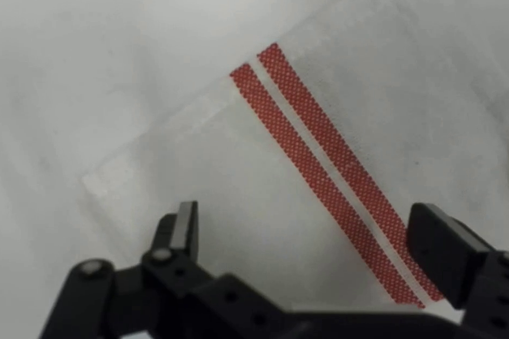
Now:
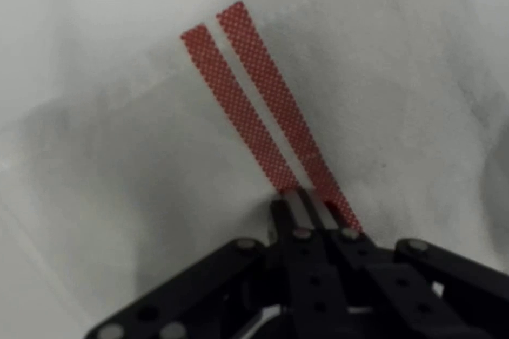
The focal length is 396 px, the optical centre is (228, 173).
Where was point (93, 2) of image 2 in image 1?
[288, 14]
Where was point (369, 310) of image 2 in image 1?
on the gripper
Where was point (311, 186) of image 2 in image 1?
moved
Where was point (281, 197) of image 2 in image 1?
moved
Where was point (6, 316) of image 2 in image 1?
hidden
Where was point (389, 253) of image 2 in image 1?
on the gripper
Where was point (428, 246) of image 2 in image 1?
on the gripper
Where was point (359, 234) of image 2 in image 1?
on the gripper
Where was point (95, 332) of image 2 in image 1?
on the gripper
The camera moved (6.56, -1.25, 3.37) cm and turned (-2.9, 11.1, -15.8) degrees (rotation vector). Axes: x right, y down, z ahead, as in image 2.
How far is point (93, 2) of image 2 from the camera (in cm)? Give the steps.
Same point in image 1: (288, 14)
Lens distortion: small
Corrected for the turn = (288, 14) rotated by (2.9, -11.1, 15.8) degrees = (256, 6)
Disparity in x = 256 - 93 = 163 px
Pixels from centre = 256 - 228 = 28 px
Depth = (focal length × move right - pixels from centre × move ahead) / disparity = (396 × 6.56 - 28 × 3.37) / 163 = (2597.76 - 94.36) / 163 = 2503.4 / 163 = 15.4 cm
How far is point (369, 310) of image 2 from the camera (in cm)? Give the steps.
Same point in image 1: it moves with the camera, so can't triangulate
Depth by eye ≈ 10.1 cm
